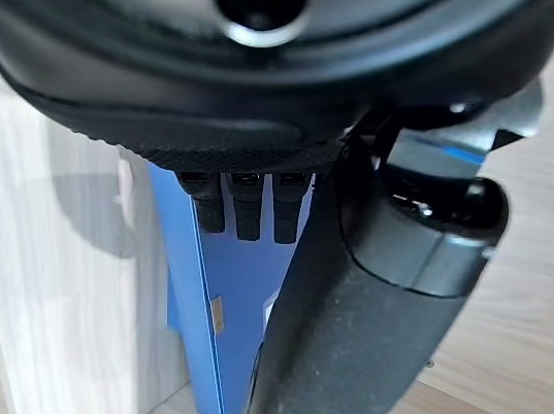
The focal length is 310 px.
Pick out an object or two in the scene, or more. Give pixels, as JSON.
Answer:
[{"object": "cabinet wall", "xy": [85, 208]}]

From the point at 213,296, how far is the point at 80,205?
10.4cm

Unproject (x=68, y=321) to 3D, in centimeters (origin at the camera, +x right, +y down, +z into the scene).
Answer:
(-14.7, 8.1, 21.3)

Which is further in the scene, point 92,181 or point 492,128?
point 92,181

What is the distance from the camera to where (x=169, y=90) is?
0.054 metres

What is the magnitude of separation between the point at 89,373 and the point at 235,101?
0.895 ft

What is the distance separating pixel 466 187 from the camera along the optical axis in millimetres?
65

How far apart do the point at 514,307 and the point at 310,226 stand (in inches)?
14.31

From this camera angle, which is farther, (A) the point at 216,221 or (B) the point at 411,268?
(A) the point at 216,221

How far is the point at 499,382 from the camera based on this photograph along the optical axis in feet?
1.121

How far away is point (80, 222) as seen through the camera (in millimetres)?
205

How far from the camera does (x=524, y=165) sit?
0.303m

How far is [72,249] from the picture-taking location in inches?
8.05

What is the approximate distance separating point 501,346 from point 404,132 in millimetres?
393

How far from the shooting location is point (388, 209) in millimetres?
61

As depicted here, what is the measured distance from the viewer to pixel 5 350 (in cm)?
17.9

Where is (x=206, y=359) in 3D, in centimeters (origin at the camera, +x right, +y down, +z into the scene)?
(-5.2, 11.3, 22.1)

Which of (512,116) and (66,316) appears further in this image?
(66,316)
